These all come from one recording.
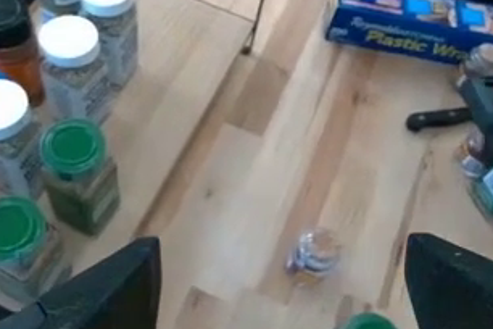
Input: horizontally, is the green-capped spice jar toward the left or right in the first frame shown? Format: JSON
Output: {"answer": "left"}
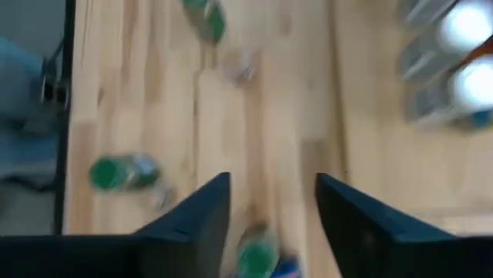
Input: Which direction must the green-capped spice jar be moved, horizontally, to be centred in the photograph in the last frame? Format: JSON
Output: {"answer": "right"}
